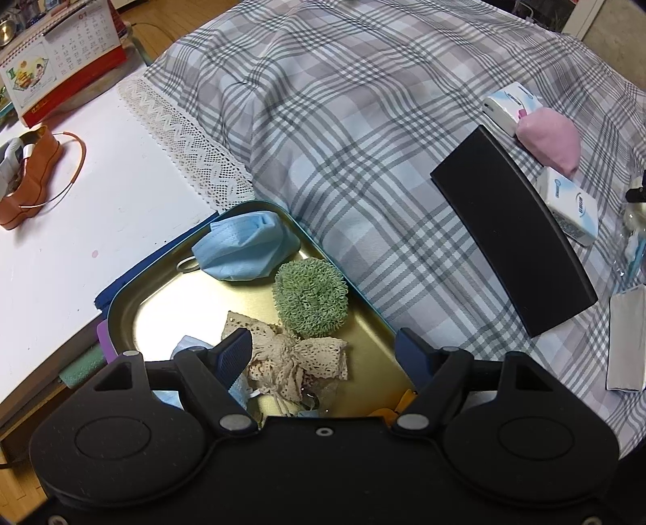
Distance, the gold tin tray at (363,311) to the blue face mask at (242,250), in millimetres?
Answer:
~116 millimetres
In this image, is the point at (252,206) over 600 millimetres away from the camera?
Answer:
no
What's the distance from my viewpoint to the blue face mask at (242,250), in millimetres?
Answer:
That's 232 millimetres.
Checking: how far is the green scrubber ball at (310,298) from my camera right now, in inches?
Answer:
Close to 8.7 inches.
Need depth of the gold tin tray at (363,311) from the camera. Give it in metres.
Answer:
0.262 metres from the camera.
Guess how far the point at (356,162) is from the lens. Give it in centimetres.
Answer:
It's about 24.5 centimetres away.
